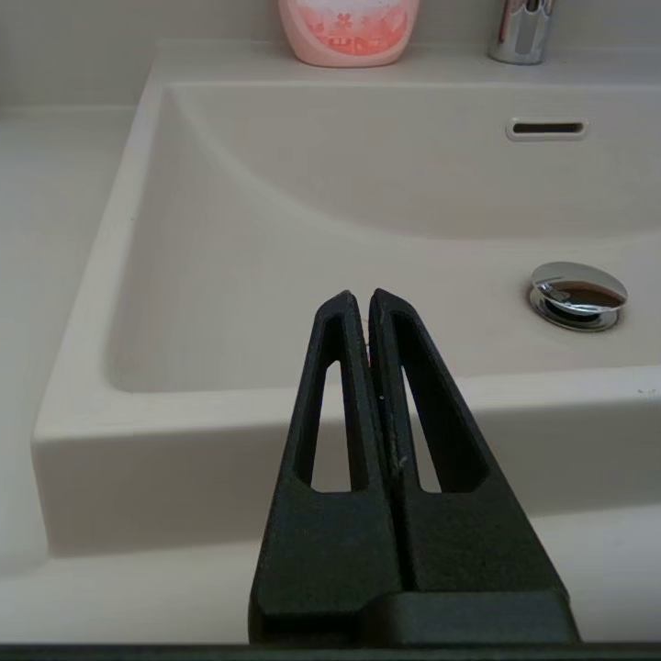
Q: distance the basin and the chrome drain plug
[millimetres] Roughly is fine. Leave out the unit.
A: 163
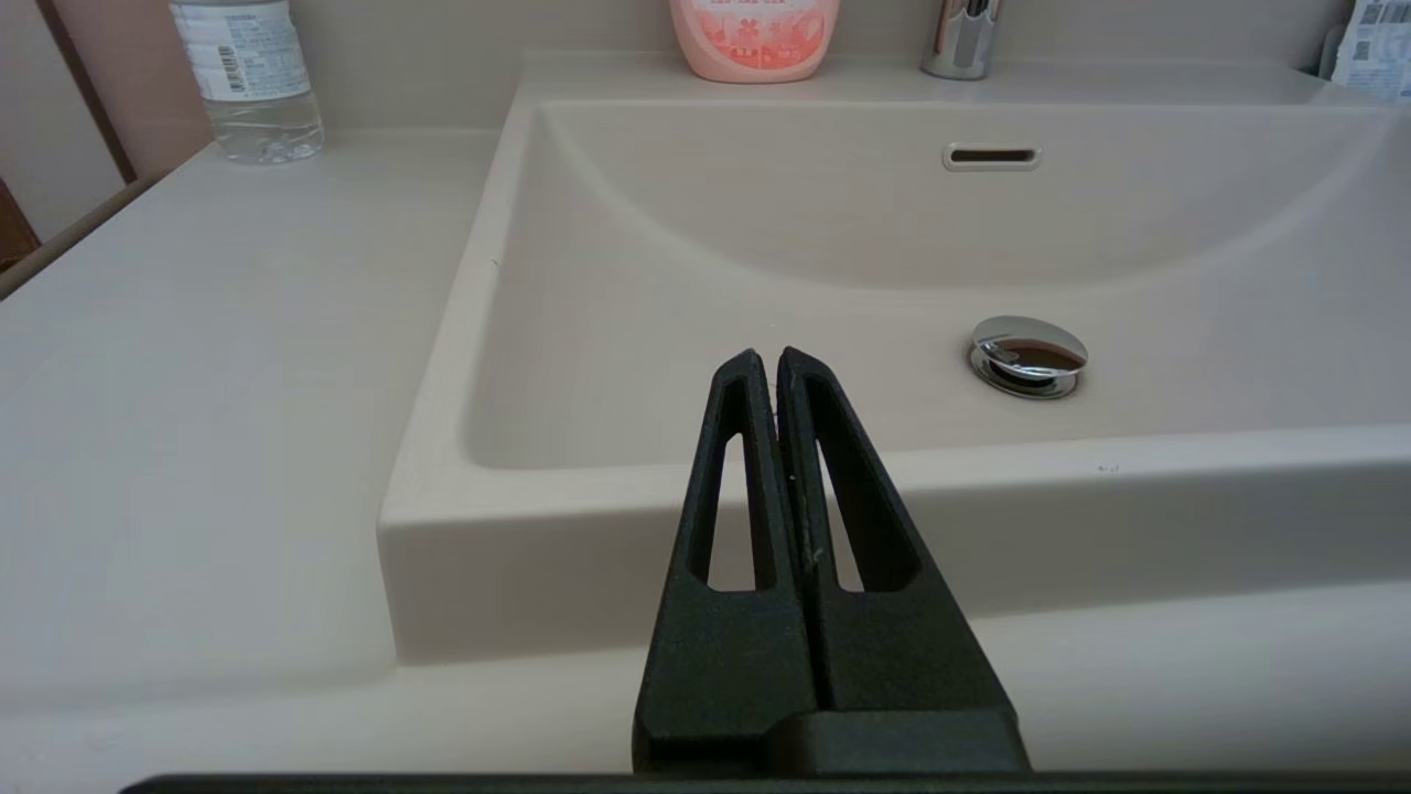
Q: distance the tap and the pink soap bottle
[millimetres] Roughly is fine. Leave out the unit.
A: 148
